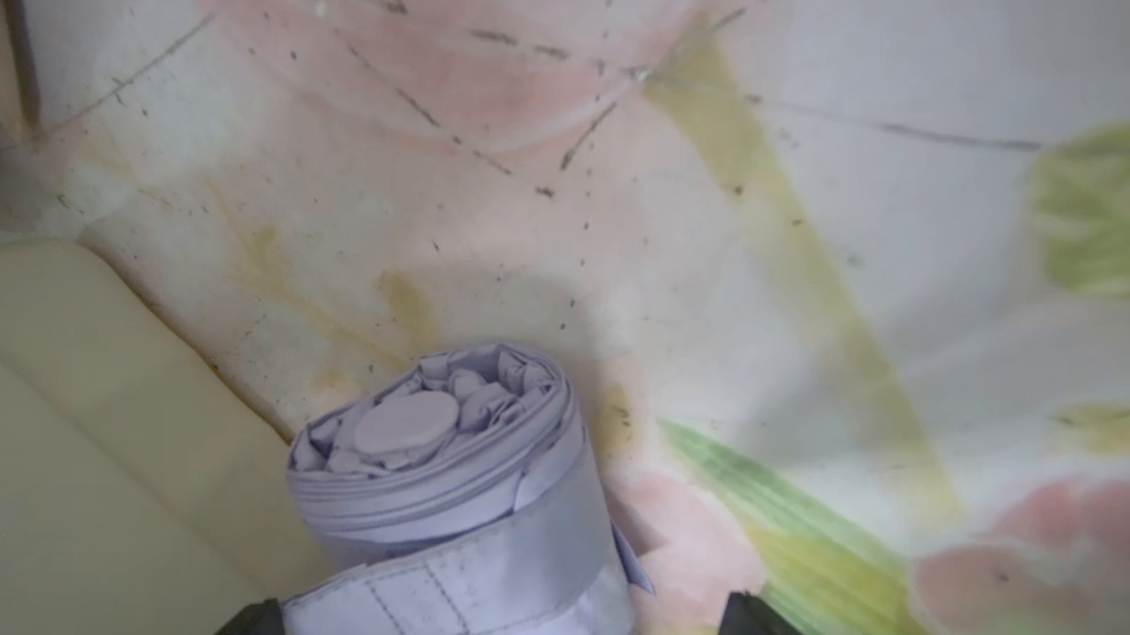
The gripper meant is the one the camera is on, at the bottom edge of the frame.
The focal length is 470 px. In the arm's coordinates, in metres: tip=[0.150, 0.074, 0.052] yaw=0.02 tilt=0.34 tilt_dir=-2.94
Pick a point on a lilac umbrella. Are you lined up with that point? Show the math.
Lilac umbrella: pixel (469, 528)
Spot straight below the gripper: (507, 601)
Gap right in the picture ≈ -0.009 m
Gap up in the picture ≈ 0.017 m
Picture right, in the arm's axes = (cos(yaw), sin(yaw)) = (cos(0.02), sin(0.02)) = (1.000, 0.020)
Picture up, in the arm's axes = (-sin(yaw), cos(yaw)) = (-0.020, 1.000)
Move = gap right × picture right + gap up × picture up = -0.009 × (1.000, 0.020) + 0.017 × (-0.020, 1.000) = (-0.009, 0.017) m
Goal = tip + move = (0.150, 0.074) + (-0.009, 0.017) = (0.141, 0.091) m
Length of the move = √((-0.009)² + 0.017²) = 0.019 m
Lined up (within 0.02 m)? 0.019 < 0.02, so yes
